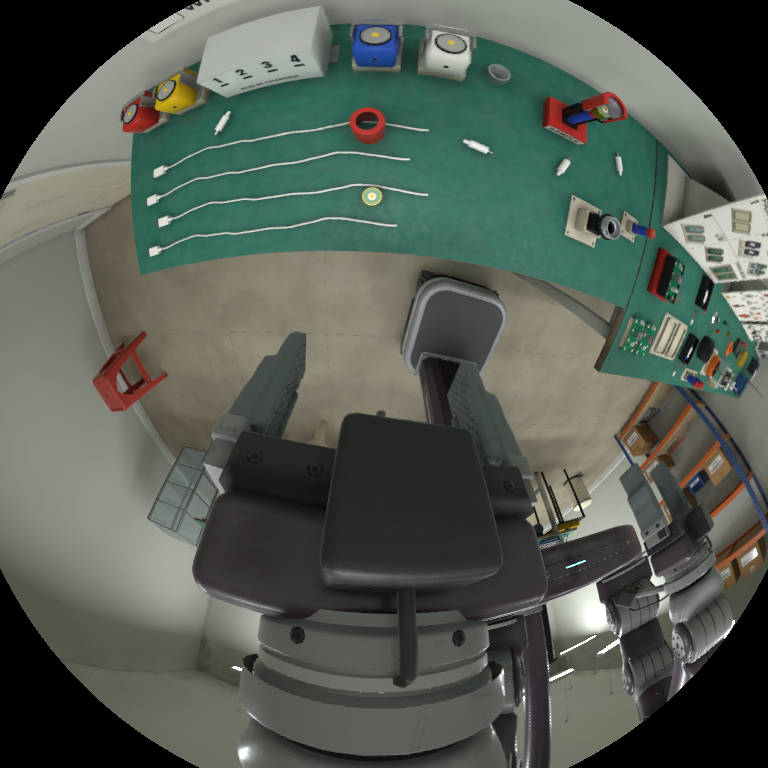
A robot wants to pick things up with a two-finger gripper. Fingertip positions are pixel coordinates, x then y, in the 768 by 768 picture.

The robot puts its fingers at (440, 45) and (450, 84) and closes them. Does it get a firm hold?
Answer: No

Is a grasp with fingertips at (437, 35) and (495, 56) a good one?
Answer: No

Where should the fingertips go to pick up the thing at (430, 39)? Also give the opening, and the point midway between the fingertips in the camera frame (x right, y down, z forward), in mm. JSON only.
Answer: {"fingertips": [[414, 46], [477, 58]], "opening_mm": 84, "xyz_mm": [80, -425, 112]}

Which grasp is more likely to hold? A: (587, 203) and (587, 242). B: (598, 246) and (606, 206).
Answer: B

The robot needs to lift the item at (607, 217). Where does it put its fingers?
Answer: [[599, 244], [600, 206]]

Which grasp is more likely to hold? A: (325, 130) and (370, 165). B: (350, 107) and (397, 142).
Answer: B

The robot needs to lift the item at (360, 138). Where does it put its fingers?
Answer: [[344, 133], [393, 124]]

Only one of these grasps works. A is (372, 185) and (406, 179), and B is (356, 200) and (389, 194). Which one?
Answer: B

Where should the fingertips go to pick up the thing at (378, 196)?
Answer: [[358, 205], [386, 188]]

